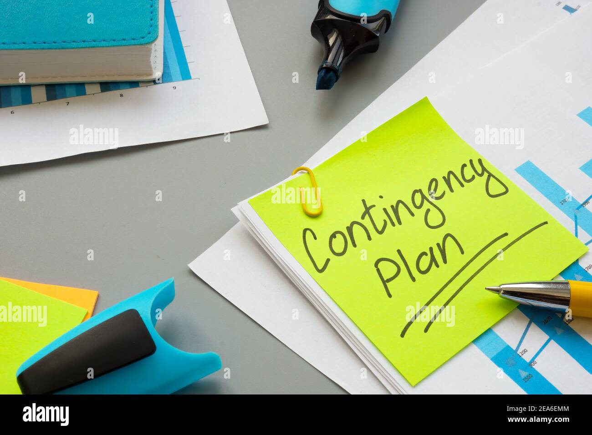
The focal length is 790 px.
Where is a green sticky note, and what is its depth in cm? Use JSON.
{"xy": [417, 238], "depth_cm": 25.2}
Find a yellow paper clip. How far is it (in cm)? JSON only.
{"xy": [315, 193], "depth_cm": 25.6}
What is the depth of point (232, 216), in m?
0.259
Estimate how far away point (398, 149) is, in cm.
26.6
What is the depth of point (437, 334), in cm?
23.9
